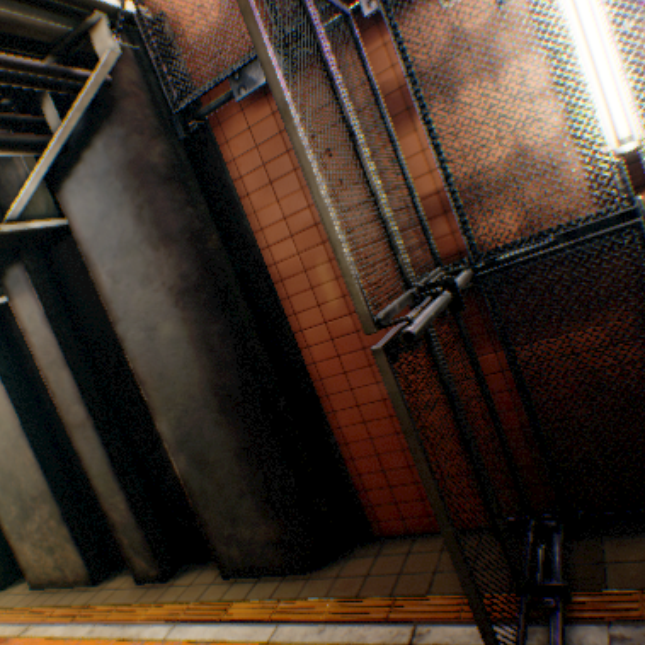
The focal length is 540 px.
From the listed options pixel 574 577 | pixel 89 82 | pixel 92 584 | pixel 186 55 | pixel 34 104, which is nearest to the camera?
pixel 574 577

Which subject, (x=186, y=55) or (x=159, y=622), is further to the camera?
(x=159, y=622)

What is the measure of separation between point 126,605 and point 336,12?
6868 millimetres

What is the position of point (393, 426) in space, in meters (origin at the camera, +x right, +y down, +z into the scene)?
(0.70, 1.08, 5.64)

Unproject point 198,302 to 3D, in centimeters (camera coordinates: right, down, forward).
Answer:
(-130, -20, 551)

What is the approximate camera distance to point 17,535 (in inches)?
306

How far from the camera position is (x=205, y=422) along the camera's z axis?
5.82 metres

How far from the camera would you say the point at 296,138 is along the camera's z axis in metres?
3.01

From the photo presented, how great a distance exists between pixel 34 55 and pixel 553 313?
5.38 m

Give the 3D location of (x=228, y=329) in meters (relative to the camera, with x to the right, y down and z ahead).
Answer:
(-1.00, 0.08, 5.57)

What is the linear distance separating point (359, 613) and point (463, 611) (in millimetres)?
929

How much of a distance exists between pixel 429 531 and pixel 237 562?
2.22 m

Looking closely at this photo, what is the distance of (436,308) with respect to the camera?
353cm

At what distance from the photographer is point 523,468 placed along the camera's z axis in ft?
17.3

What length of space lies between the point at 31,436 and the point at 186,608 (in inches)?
129

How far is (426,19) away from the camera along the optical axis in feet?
14.6

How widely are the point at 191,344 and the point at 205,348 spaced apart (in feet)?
0.56

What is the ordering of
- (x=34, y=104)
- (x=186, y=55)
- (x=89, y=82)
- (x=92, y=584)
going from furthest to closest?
(x=92, y=584) → (x=34, y=104) → (x=186, y=55) → (x=89, y=82)

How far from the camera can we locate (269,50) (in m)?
2.98

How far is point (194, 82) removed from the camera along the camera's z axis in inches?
208

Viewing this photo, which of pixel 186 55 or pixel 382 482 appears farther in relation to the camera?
pixel 382 482

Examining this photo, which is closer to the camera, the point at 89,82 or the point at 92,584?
the point at 89,82

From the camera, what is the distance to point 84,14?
16.1 ft
